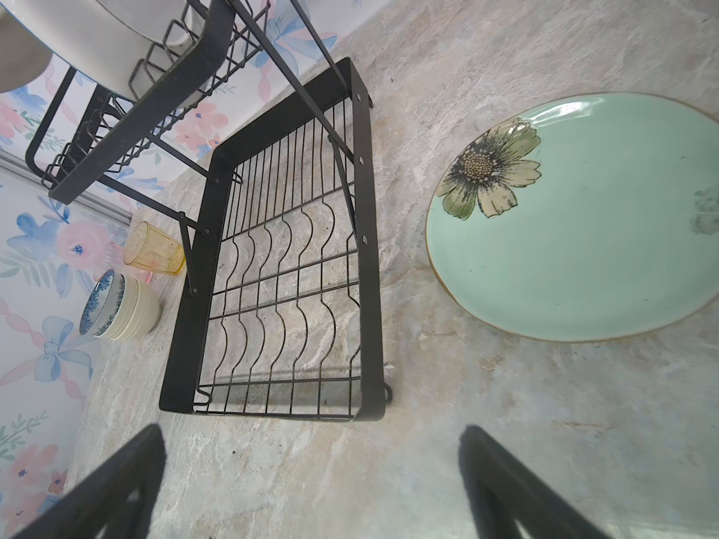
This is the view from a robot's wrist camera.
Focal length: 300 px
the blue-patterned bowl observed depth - 480 millimetres
